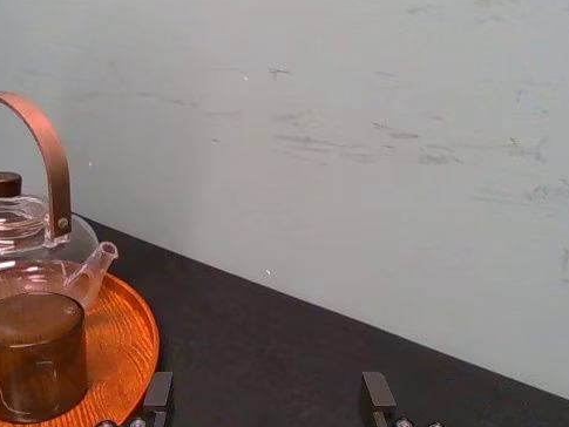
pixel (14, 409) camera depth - 0.27 meters.
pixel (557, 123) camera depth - 0.36 meters.
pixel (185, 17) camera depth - 0.50 meters.
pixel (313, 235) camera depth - 0.48 meters.
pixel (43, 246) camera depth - 0.34 meters.
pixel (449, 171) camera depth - 0.40 meters.
